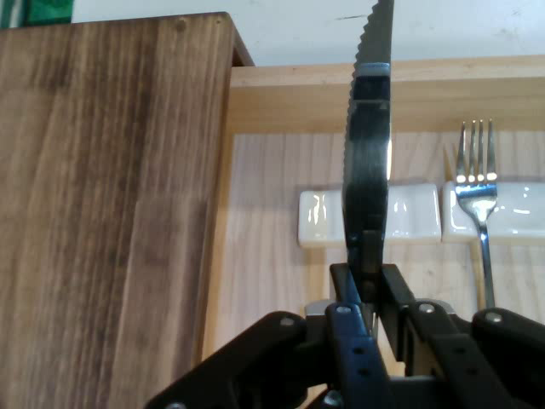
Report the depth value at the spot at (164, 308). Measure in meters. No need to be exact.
About 0.31 m.

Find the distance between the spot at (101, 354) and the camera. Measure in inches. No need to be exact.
About 12 in.

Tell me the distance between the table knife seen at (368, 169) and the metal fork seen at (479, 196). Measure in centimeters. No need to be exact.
About 24 cm.

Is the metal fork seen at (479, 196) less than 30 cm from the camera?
No.

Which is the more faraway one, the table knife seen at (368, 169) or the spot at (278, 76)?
The spot at (278, 76).

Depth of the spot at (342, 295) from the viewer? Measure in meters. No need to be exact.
About 0.16 m.

